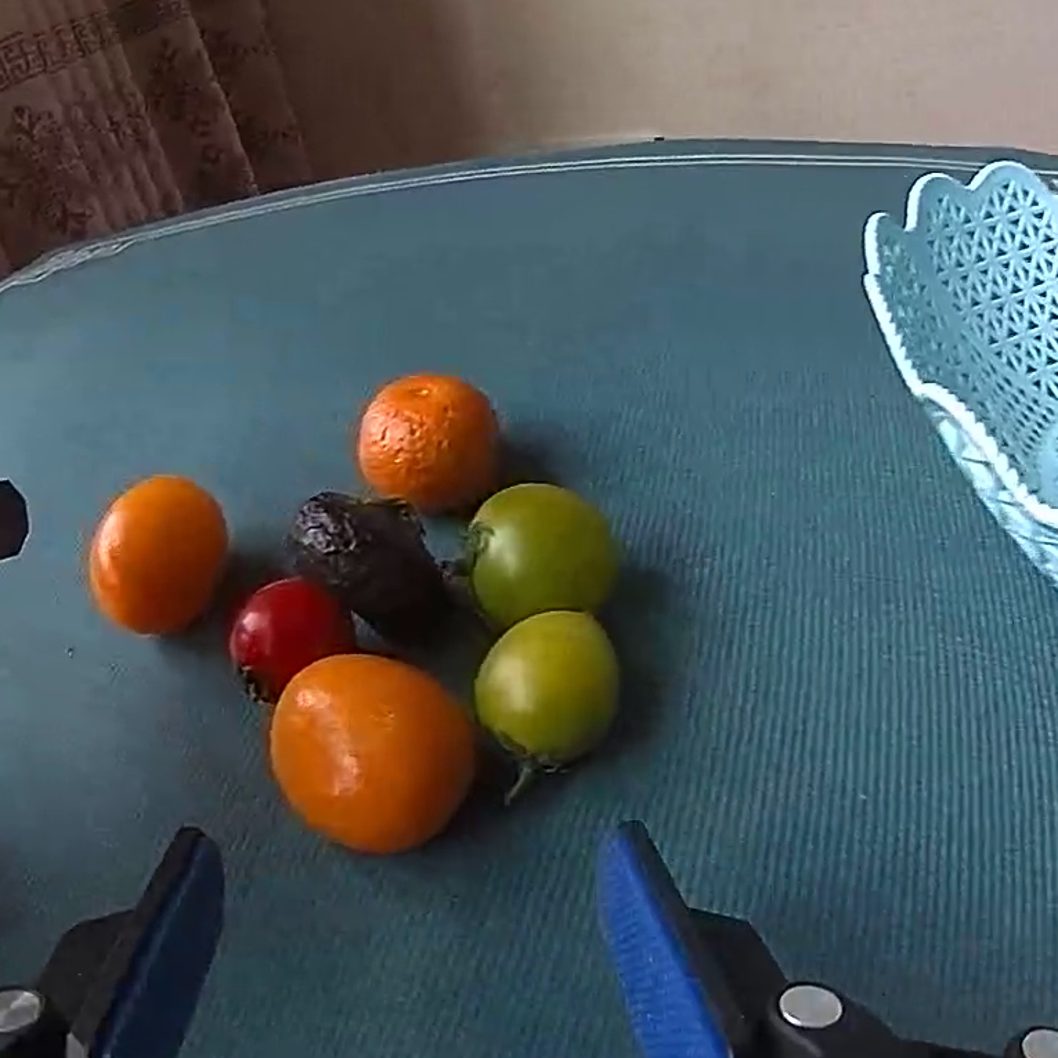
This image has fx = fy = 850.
Q1. open gripper how much for the dark wrinkled fruit?
1. 2.7 centimeters
2. 1.3 centimeters
3. 0.7 centimeters
A1. 1.

Q2. Of the teal table mat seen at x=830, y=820 and the dark wrinkled fruit, which has the smaller depth?
1. the teal table mat
2. the dark wrinkled fruit
A2. 1.

Q3. How far away does the light blue basket sit from the point where this was shot?
1. 18.8 centimeters
2. 10.4 centimeters
A3. 1.

